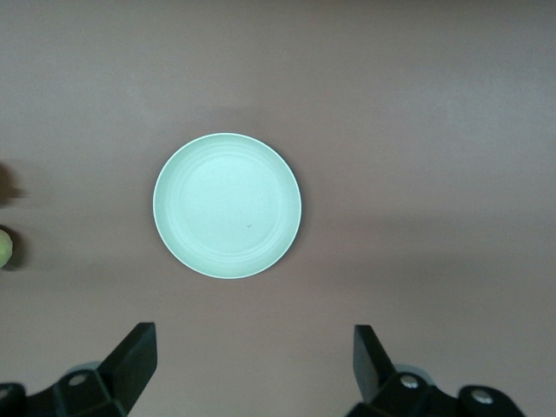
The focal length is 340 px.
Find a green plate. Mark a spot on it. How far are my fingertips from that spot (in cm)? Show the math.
Where the fingertips would meet: pixel (258, 332), depth ≈ 16.4 cm
Green plate: pixel (228, 204), depth ≈ 53.4 cm
Ahead = object depth - fingertip depth = 53.4 - 16.4 = 37.0 cm
Right of the fingertips ≈ -7.2 cm
Down from the fingertips ≈ -6.8 cm
Straight-line distance = sqrt(ahead^2 + right^2 + down^2) = sqrt(37.0^2 + (-7.2)^2 + (-6.8)^2) = 38.3 cm
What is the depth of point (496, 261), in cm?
55.8
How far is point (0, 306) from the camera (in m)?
0.566
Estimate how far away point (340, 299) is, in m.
0.567
